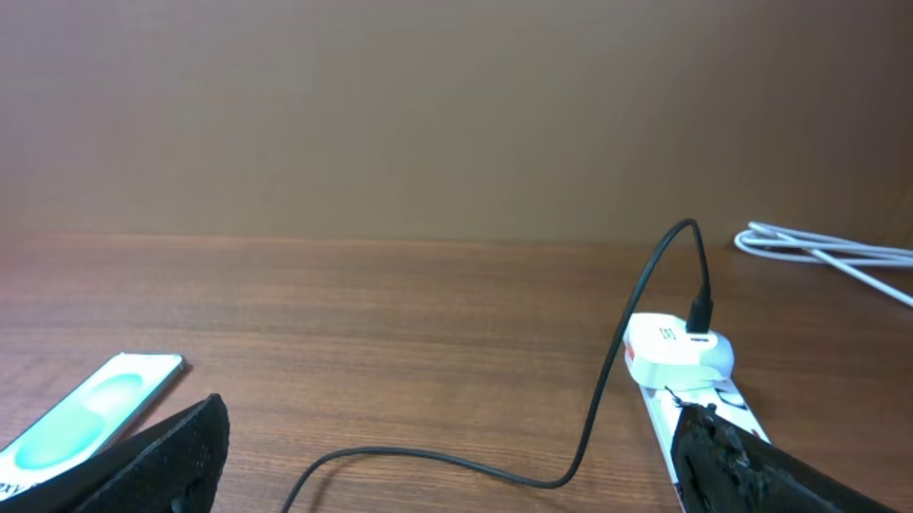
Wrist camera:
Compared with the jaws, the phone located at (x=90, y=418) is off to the left.
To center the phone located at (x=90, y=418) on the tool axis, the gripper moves 27 centimeters to the left and 18 centimeters down.
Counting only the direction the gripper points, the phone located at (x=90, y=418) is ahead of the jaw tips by 19 centimeters.
